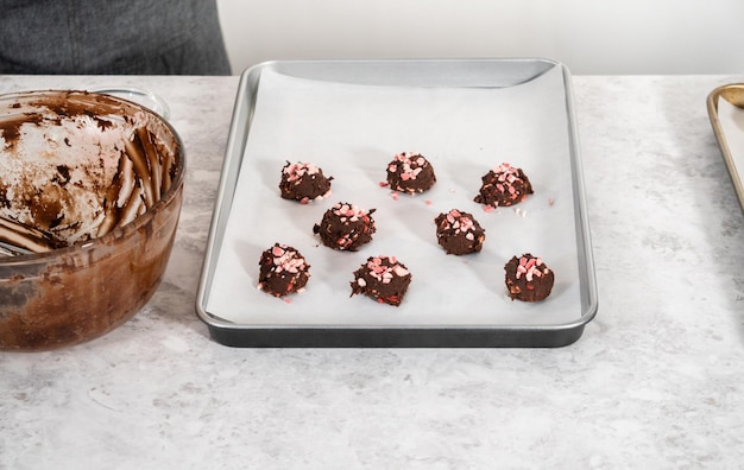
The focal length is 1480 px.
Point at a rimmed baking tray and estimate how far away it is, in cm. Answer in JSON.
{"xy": [357, 162], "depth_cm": 140.0}
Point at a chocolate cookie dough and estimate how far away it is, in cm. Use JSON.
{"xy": [382, 280], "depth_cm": 120.8}
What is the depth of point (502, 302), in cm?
122.8
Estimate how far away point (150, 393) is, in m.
1.172
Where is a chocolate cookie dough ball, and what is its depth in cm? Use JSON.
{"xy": [346, 227], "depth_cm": 126.6}
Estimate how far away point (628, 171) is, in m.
1.386
